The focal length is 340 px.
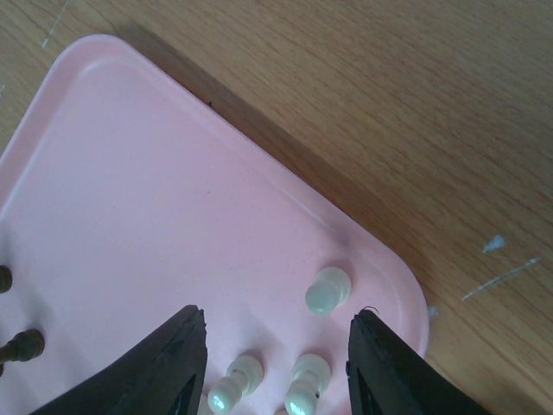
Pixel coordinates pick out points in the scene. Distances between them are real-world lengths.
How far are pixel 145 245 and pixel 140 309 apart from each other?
0.105ft

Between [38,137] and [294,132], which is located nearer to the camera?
[294,132]

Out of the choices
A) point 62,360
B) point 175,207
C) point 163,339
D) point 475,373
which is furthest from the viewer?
point 62,360

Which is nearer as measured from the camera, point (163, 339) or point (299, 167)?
point (163, 339)

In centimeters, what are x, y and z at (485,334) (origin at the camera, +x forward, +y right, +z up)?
(12.4, 7.7, -4.7)

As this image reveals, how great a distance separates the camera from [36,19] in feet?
0.648

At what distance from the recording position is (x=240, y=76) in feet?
0.513

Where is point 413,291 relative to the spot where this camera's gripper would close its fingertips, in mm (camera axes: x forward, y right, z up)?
(27, 48, 3)

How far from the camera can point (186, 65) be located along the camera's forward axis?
166mm

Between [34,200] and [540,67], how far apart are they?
0.249m

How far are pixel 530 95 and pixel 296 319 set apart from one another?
12.3 cm

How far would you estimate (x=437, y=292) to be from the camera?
0.425 ft

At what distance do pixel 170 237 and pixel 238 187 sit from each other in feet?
0.141

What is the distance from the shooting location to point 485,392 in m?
0.124

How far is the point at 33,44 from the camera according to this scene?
0.651 feet

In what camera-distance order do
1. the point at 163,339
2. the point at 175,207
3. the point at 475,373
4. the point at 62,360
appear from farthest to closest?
1. the point at 62,360
2. the point at 175,207
3. the point at 475,373
4. the point at 163,339

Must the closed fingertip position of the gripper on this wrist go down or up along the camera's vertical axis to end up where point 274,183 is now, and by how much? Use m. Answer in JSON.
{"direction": "up", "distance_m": 0.044}

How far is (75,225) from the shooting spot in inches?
7.21

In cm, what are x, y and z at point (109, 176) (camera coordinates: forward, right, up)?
(17.6, -8.8, 1.6)

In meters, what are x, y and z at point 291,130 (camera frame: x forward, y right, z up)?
(0.148, 0.006, 0.034)

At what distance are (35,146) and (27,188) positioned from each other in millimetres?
25

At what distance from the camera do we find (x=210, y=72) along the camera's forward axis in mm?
161

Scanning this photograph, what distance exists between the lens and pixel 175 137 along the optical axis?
0.164m

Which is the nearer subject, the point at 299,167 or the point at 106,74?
the point at 299,167

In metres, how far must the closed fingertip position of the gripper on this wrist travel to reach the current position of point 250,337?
0.062

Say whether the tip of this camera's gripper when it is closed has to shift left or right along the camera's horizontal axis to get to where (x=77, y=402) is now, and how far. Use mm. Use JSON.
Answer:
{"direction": "left", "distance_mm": 30}

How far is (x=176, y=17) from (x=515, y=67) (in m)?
0.151
